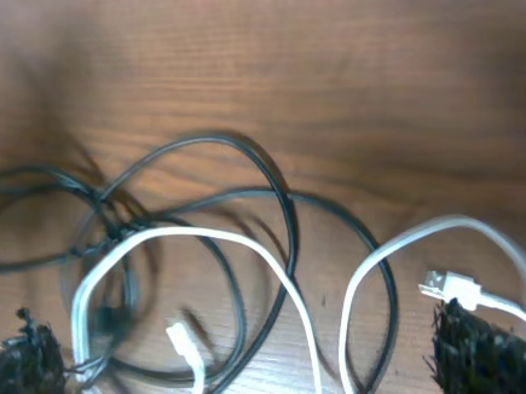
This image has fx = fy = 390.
Query: The plug at x=449, y=285 width, in centimetres?
Result: 1.6cm
Query: How far into the scene is the plug at x=449, y=285, counting from the camera, in centimetres?
Result: 21.0cm
